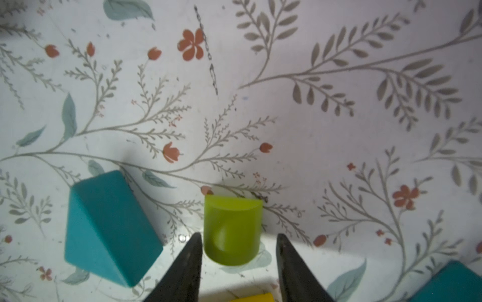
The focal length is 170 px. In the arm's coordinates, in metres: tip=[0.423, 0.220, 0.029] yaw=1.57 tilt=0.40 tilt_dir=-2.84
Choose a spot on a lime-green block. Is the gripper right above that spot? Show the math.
Lime-green block: pixel (232, 227)
Where the gripper would land: (240, 244)
Offset right in the image ~ -0.002 m
Offset up in the image ~ 0.015 m
Image right, in the arm's axes = (cos(yaw), sin(yaw)) = (cos(1.57), sin(1.57)) = (0.001, 1.000)
Image up, in the arm's axes = (-sin(yaw), cos(yaw)) = (-1.000, 0.001)
Move = offset right * image right + offset up * image up = -0.002 * (0.001, 1.000) + 0.015 * (-1.000, 0.001) = (-0.015, -0.002) m
Target = tip + move = (0.423, 0.220) + (-0.015, -0.002) = (0.408, 0.218) m
Distance to move = sqrt((-0.015)**2 + (-0.002)**2) = 0.015 m
Lined up (within 0.02 m)? 0.015 < 0.02, so yes
